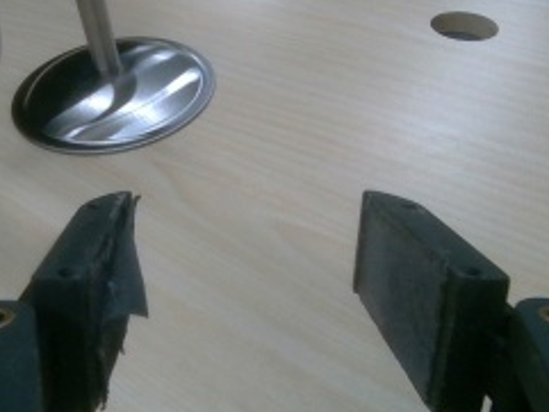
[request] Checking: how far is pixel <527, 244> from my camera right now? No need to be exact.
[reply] 26 centimetres
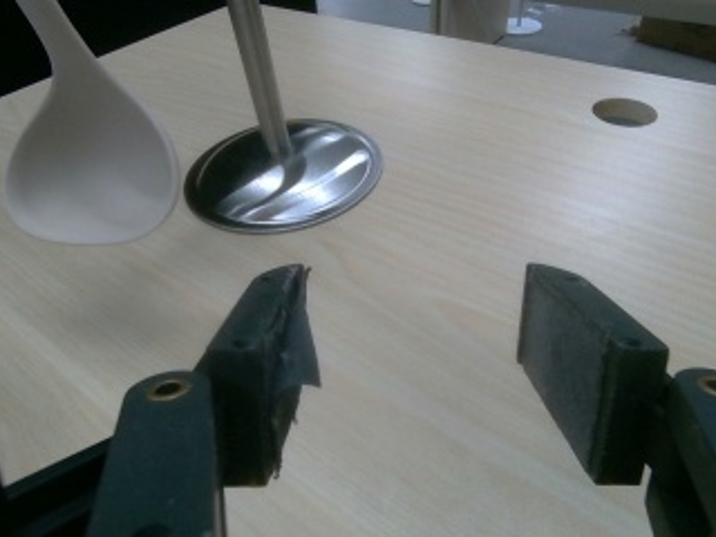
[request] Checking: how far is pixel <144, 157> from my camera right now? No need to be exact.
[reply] 23 centimetres
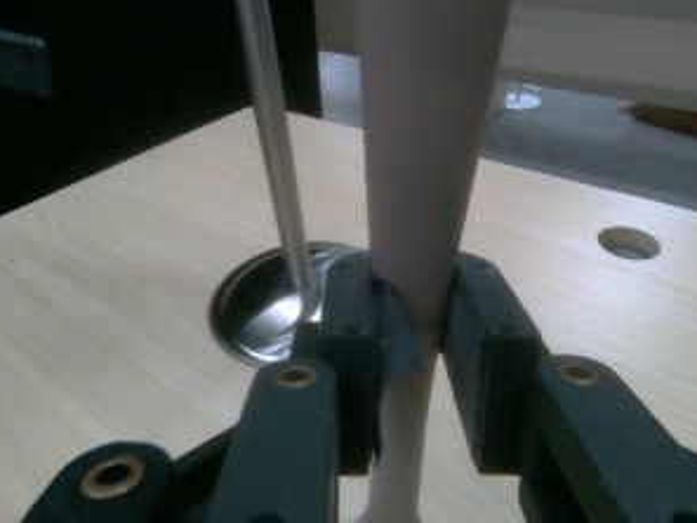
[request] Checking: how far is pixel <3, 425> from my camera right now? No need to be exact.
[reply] 33 centimetres
